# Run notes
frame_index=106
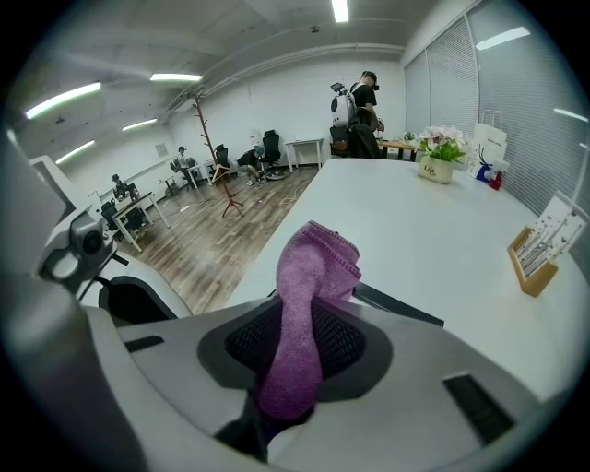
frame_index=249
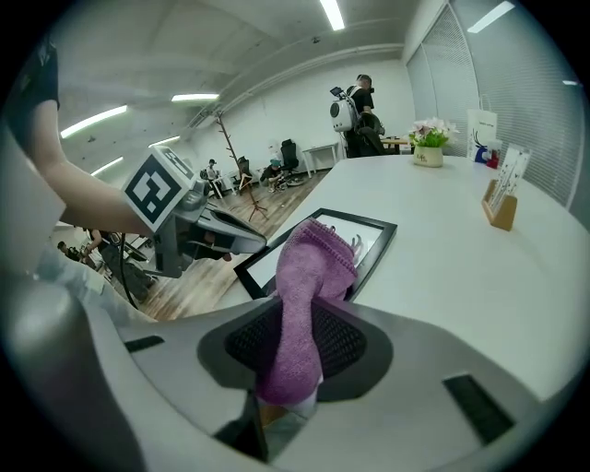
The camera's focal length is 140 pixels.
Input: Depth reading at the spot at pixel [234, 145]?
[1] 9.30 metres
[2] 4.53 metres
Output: [2] 4.53 metres
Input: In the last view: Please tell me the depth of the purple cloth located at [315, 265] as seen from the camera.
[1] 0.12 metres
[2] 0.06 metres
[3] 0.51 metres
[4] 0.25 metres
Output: [1] 0.12 metres
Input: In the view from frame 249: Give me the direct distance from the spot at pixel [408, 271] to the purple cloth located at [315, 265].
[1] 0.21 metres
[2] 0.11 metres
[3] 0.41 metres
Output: [2] 0.11 metres
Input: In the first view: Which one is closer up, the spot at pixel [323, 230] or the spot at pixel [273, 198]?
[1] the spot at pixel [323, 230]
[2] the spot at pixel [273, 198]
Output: [1] the spot at pixel [323, 230]
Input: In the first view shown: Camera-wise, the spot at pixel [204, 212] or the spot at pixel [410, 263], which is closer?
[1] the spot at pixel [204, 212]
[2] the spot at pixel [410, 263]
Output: [2] the spot at pixel [410, 263]
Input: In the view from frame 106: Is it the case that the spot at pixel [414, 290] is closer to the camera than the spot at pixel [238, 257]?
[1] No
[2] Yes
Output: [2] Yes
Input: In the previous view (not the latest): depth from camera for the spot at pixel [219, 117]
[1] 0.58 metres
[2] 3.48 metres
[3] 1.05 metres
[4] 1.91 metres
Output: [2] 3.48 metres
